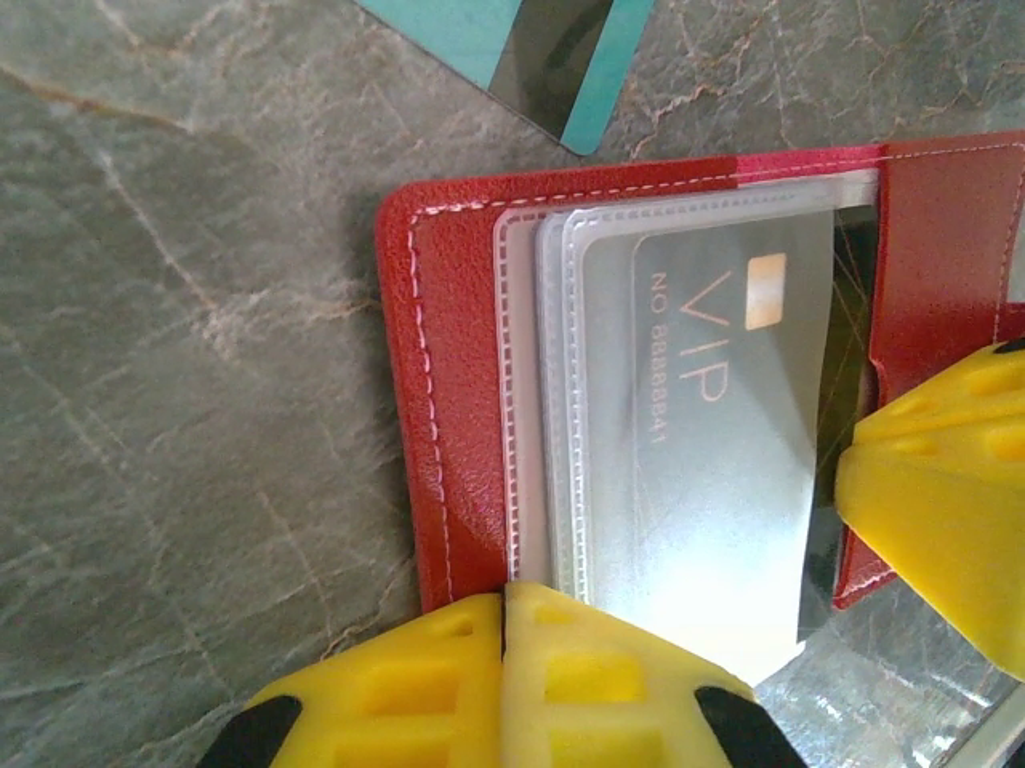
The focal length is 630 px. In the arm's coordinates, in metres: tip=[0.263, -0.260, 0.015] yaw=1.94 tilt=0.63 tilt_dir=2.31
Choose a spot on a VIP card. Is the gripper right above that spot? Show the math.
VIP card: pixel (705, 434)
Where the gripper would land: (497, 605)
Offset right in the image ≈ 0.033 m
Offset up in the image ≈ 0.024 m
Image right, in the arm's axes = (cos(yaw), sin(yaw)) = (cos(1.94), sin(1.94)) = (-0.361, 0.933)
Image up, in the arm's axes = (-sin(yaw), cos(yaw)) = (-0.933, -0.361)
Move = offset right × image right + offset up × image up = 0.033 × (-0.361, 0.933) + 0.024 × (-0.933, -0.361) = (-0.034, 0.022) m
Target = tip + move = (0.263, -0.260) + (-0.034, 0.022) = (0.229, -0.238) m
Distance to move = √((-0.034)² + 0.022²) = 0.040 m
Lined up (within 0.02 m)? 0.040 ≥ 0.02, so no
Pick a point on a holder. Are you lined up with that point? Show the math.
Holder: pixel (450, 402)
Where the gripper would land: (497, 605)
Offset right in the image ≈ -0.010 m
Offset up in the image ≈ 0.035 m
Image right, in the arm's axes = (cos(yaw), sin(yaw)) = (cos(1.94), sin(1.94)) = (-0.361, 0.933)
Image up, in the arm's axes = (-sin(yaw), cos(yaw)) = (-0.933, -0.361)
Move = offset right × image right + offset up × image up = -0.010 × (-0.361, 0.933) + 0.035 × (-0.933, -0.361) = (-0.029, -0.022) m
Target = tip + move = (0.263, -0.260) + (-0.029, -0.022) = (0.234, -0.282) m
Distance to move = √((-0.029)² + (-0.022)²) = 0.036 m
Lined up (within 0.02 m)? 0.036 ≥ 0.02, so no
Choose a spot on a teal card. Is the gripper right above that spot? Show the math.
Teal card: pixel (466, 32)
Where the gripper would land: (497, 605)
Offset right in the image ≈ -0.004 m
Offset up in the image ≈ 0.079 m
Image right, in the arm's axes = (cos(yaw), sin(yaw)) = (cos(1.94), sin(1.94)) = (-0.361, 0.933)
Image up, in the arm's axes = (-sin(yaw), cos(yaw)) = (-0.933, -0.361)
Move = offset right × image right + offset up × image up = -0.004 × (-0.361, 0.933) + 0.079 × (-0.933, -0.361) = (-0.072, -0.032) m
Target = tip + move = (0.263, -0.260) + (-0.072, -0.032) = (0.191, -0.292) m
Distance to move = √((-0.072)² + (-0.032)²) = 0.079 m
Lined up (within 0.02 m)? 0.079 ≥ 0.02, so no
